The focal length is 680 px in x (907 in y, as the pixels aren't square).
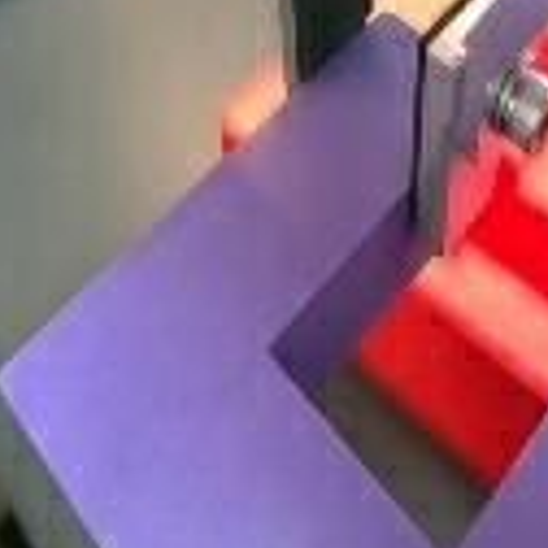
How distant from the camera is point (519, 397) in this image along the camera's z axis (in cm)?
20.2

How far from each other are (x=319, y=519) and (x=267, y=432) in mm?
15

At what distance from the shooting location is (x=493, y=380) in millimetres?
207

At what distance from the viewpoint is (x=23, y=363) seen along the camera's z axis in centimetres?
13.0

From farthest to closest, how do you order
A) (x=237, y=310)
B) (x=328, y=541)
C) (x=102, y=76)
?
(x=102, y=76)
(x=237, y=310)
(x=328, y=541)

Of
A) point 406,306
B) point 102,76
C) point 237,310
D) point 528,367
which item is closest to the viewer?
point 237,310

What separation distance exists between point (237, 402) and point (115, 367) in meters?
0.02

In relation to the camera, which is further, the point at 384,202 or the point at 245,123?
the point at 245,123

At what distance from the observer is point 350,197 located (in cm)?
14.0

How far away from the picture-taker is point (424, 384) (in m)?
0.24

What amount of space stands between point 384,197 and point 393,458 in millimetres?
123

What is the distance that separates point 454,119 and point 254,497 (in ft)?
0.20

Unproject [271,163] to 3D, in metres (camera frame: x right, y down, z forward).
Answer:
(0.000, -0.018, 0.146)

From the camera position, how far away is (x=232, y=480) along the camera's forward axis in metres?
0.12

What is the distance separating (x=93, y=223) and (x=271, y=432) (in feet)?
0.70

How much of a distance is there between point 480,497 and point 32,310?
0.612ft

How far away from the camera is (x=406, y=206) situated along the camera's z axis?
142 mm

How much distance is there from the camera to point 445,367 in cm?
22.3

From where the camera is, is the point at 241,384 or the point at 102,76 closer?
the point at 241,384

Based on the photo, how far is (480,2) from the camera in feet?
0.39

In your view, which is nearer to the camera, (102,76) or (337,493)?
(337,493)

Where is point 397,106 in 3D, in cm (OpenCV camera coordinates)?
(2.8, -2.8, 15.1)

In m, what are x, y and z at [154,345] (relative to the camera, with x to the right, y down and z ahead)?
(-0.022, 0.010, 0.129)
